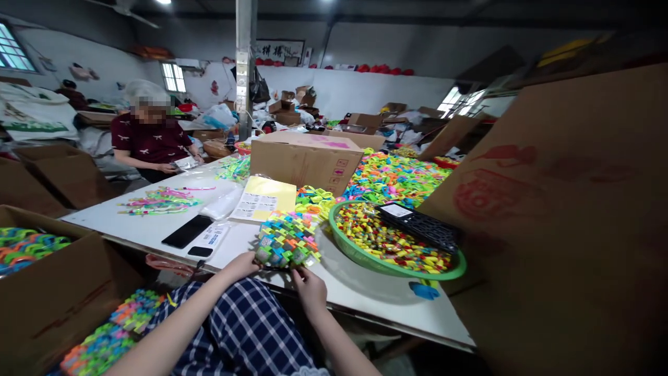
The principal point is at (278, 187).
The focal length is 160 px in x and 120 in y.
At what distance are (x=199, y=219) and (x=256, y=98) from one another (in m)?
1.372

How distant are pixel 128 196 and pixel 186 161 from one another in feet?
1.409

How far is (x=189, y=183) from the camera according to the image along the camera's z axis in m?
0.858

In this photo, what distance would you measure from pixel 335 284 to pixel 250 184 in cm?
57.9

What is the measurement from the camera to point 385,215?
508 mm

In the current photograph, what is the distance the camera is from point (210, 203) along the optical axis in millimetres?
699

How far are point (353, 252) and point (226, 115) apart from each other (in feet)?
8.022

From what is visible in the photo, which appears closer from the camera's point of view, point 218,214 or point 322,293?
point 322,293

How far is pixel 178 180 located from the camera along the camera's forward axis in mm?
887

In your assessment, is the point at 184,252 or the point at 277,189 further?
the point at 277,189

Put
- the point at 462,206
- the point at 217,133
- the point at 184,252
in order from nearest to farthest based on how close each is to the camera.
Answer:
1. the point at 184,252
2. the point at 462,206
3. the point at 217,133

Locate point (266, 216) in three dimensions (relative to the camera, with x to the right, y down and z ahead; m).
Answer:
(-0.046, 0.149, 0.636)

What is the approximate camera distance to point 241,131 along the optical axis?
152.1 cm

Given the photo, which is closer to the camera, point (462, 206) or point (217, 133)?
point (462, 206)

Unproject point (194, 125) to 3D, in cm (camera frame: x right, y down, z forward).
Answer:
(-116.2, -114.6, 226.2)

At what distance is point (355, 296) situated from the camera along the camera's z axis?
0.418 m

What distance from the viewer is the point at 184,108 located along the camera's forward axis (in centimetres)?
362.6

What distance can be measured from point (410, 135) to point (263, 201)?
4.297 metres

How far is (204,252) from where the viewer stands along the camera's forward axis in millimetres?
464

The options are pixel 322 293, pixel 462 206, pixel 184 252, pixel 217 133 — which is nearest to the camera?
pixel 322 293

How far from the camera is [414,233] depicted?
0.459m

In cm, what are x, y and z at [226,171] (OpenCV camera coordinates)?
(-33.3, -14.0, 104.8)

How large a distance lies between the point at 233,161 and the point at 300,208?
0.709 metres
